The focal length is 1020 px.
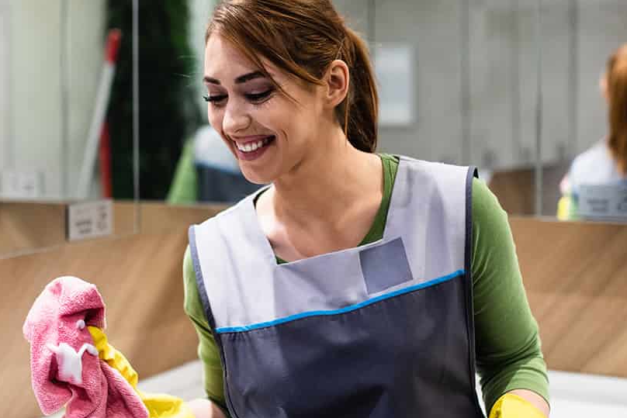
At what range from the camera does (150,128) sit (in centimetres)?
198

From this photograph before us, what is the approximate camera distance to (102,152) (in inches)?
71.5

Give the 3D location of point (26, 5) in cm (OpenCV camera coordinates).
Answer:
(-47, -33, 171)

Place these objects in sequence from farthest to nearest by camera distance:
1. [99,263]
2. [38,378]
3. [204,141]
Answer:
[204,141], [99,263], [38,378]

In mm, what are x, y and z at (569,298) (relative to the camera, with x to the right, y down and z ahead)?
(426, 149, 1699)

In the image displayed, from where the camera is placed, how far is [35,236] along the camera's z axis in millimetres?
1586

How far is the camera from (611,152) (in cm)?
166

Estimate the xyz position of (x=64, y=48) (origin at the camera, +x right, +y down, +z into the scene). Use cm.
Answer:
(-43, -27, 177)

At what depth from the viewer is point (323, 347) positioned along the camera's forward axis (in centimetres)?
100

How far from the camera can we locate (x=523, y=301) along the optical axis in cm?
107

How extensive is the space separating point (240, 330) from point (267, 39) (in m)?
0.29

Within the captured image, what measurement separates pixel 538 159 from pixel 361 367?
0.85 meters

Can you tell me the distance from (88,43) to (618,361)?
1.06 m

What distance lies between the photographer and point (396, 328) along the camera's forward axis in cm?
100

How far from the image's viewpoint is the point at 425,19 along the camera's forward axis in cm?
187

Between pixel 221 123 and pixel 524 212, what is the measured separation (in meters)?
0.87

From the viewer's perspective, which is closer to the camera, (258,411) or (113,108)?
(258,411)

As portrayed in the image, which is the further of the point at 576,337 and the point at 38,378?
the point at 576,337

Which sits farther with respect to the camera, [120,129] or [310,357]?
[120,129]

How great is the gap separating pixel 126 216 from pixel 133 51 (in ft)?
1.06

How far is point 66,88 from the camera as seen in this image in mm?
1783

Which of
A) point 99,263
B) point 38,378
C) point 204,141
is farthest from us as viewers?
point 204,141

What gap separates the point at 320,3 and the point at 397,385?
39cm
